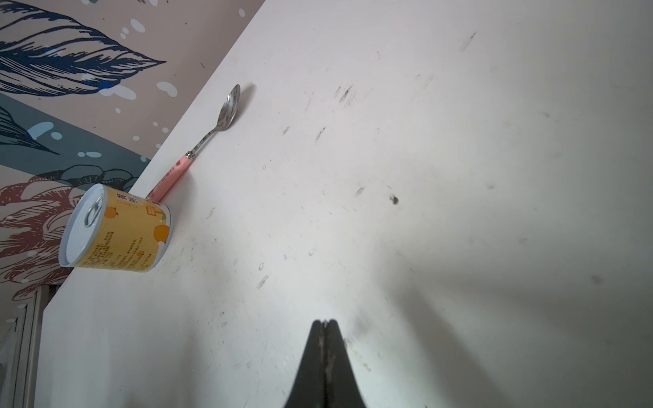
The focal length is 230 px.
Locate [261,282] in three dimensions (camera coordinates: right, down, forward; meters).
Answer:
(-0.047, 0.057, 0.172)

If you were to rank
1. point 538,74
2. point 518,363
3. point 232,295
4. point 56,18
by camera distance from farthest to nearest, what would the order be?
point 56,18
point 232,295
point 538,74
point 518,363

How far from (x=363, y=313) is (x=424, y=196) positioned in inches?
2.87

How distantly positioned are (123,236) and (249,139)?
0.475 feet

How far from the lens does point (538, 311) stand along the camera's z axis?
9.8 centimetres

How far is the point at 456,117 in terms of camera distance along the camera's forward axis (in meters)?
0.141

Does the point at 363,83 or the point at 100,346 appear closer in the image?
the point at 363,83

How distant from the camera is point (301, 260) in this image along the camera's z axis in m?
0.162

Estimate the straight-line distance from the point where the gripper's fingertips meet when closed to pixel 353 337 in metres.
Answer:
0.044

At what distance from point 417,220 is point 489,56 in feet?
0.349

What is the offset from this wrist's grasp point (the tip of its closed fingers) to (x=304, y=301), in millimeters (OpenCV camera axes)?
(-14, 11, 56)

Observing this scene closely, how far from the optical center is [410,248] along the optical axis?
0.130 meters

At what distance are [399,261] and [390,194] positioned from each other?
0.129ft

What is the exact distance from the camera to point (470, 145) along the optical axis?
132 mm

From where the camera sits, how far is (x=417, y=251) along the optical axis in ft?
0.420

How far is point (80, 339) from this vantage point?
0.898 feet

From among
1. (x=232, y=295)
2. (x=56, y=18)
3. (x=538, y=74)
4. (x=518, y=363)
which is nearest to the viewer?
(x=518, y=363)

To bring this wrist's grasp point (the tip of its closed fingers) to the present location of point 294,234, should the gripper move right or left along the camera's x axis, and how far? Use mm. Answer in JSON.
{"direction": "left", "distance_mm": 24}

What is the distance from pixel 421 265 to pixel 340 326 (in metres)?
0.058

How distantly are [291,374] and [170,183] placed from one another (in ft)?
0.805

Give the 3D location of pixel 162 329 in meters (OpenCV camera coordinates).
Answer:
(-0.149, 0.109, 0.209)

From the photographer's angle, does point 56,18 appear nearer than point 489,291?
No

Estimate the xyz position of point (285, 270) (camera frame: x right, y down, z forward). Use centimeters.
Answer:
(-2.8, 4.6, 16.6)

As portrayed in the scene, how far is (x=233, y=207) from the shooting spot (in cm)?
21.5

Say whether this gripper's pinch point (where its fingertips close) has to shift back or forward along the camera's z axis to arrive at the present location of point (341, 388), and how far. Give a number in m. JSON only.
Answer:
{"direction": "back", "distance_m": 0.033}

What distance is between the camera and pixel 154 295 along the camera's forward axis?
0.231 m

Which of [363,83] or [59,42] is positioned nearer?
[363,83]
